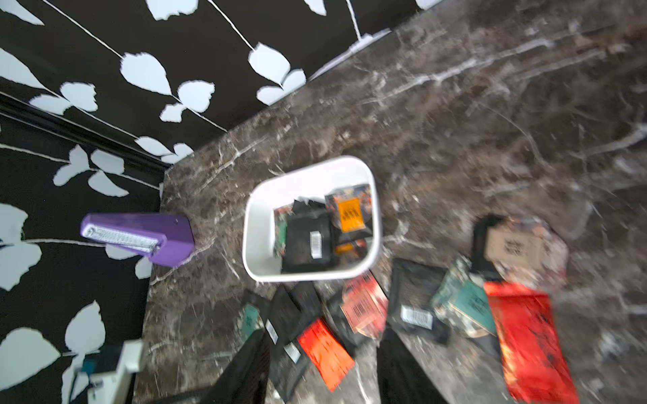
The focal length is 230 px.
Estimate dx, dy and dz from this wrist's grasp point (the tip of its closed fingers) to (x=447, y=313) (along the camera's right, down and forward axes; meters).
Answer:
(0.157, 0.073, 0.187)

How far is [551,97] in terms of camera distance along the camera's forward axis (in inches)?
11.34

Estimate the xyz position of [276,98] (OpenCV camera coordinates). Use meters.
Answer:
(-0.113, -0.261, 0.586)

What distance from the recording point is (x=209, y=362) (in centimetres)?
46.1

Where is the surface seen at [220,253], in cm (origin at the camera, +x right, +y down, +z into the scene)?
(-23.2, 10.2, 52.7)

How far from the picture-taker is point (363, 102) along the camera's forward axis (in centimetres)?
43.0

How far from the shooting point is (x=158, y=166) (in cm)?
76.3

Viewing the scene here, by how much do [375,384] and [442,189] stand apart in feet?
0.879

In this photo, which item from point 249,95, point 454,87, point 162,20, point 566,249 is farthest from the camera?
point 249,95

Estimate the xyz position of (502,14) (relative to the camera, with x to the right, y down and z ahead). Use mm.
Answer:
(277, -273, 344)

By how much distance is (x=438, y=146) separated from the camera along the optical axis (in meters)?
0.343

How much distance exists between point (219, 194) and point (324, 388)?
0.456m

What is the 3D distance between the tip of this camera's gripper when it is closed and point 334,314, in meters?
0.282

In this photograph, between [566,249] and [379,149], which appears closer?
[566,249]

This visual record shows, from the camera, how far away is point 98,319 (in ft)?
1.851

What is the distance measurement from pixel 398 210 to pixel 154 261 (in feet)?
1.894

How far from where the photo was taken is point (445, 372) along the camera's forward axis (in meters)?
0.272

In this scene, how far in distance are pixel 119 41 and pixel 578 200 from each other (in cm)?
74.8

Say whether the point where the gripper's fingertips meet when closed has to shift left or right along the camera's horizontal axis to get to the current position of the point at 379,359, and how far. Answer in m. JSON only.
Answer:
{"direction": "right", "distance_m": 0.022}

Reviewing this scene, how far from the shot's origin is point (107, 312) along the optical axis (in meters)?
0.580

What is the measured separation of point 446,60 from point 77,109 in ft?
2.686

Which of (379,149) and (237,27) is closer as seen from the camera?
(379,149)

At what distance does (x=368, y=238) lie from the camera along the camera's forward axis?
1.129ft

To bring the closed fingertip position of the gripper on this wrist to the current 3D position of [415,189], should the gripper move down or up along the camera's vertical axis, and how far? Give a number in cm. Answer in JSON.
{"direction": "up", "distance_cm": 7.5}

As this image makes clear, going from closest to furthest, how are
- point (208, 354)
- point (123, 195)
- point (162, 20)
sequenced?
1. point (162, 20)
2. point (208, 354)
3. point (123, 195)

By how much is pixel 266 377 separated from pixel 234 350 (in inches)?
16.76

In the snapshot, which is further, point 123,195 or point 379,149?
point 123,195
